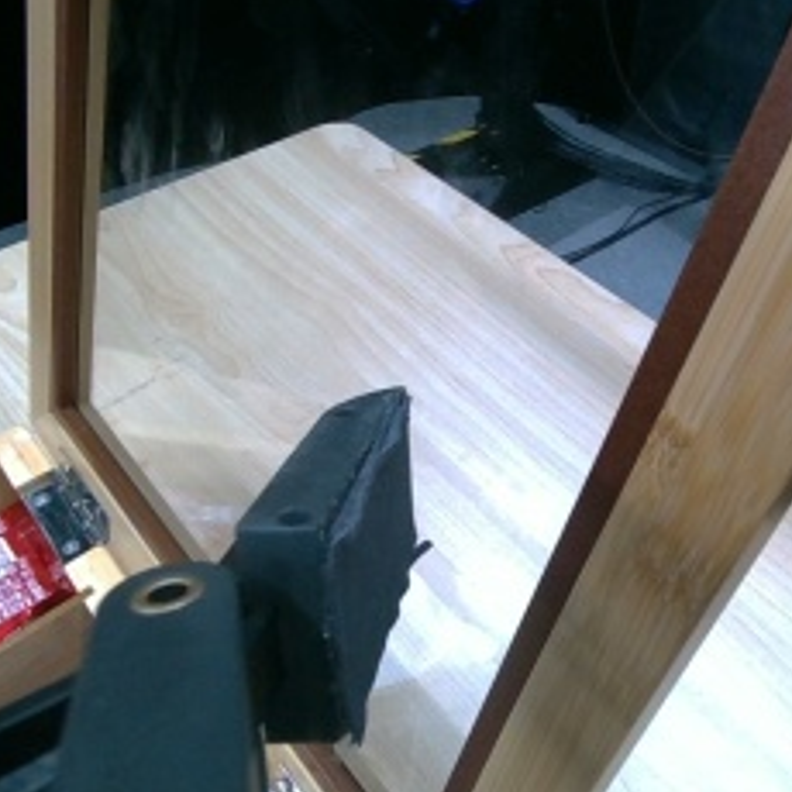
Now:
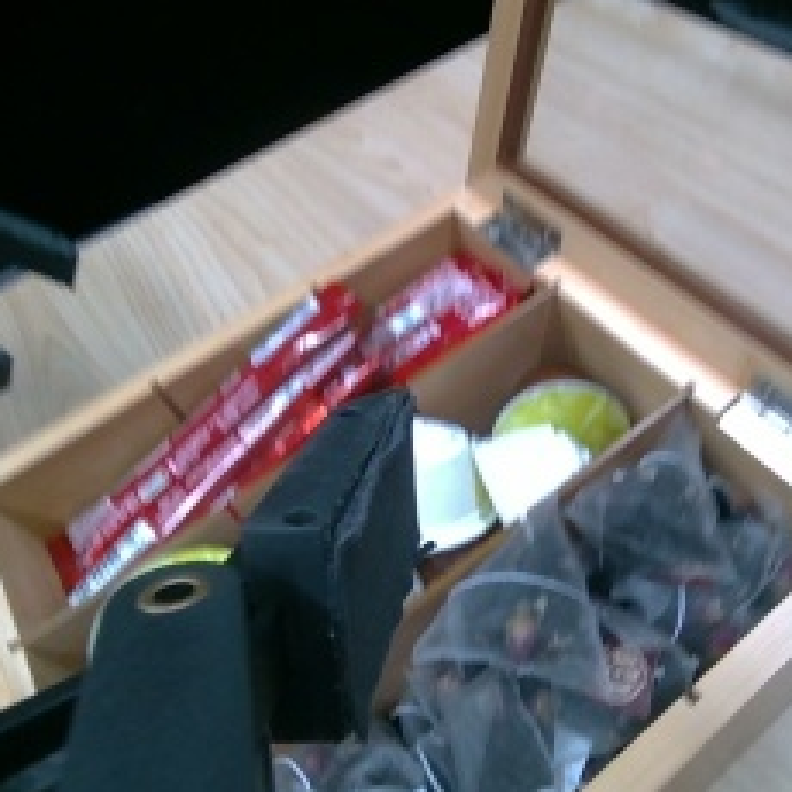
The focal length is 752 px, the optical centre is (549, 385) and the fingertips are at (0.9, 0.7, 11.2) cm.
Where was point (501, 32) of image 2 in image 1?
[38, 238]
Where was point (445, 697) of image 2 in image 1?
out of view
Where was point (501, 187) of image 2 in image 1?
[57, 440]
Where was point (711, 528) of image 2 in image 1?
out of view
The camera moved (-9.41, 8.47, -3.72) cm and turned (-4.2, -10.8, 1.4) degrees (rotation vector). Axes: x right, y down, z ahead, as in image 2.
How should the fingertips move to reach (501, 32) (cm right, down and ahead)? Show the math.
Match in image 1: (38, 238)
Lens distortion: small
Without the rotation = (38, 238) rotated by (4.2, 10.8, -1.4) degrees = (214, 207)
Disparity in x = 214 - 501 = -287 px
Pixels from centre = 214 - 549 = -335 px
Depth = (focal length × move right - pixels from centre × move ahead) / disparity = (752 × (-9.41) - (-335) × (-3.72)) / (-287) = (-7076.32 - 1246.2) / (-287) = -8322.52 / (-287) = 29.0 cm
Right of the camera = (x - centre x) × depth / focal length = (501 - 549) × 29.0 / 752 = -1.9 cm
Down from the camera = (y - centre y) × depth / focal length = (32 - 385) × 29.0 / 752 = -13.6 cm
Offset = (right, down, depth) - fingertips = (-1.9, -13.6, 29.0) - (0.9, 0.7, 11.2) = (-2.8, -14.3, 17.8) cm
Between the fingers? no
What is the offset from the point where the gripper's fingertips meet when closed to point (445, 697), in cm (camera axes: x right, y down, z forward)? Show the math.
Match in image 1: out of view, so can't triangulate
Depth ≈ 21.3 cm
Right of the camera = (x - centre x) × depth / focal length = (445 - 549) × 21.3 / 752 = -2.9 cm
Down from the camera = (y - centre y) × depth / focal length = (697 - 385) × 21.3 / 752 = 8.8 cm
Offset = (right, down, depth) - fingertips = (-2.9, 8.8, 21.3) - (0.9, 0.7, 11.2) = (-3.8, 8.1, 10.1) cm
Between the fingers? no
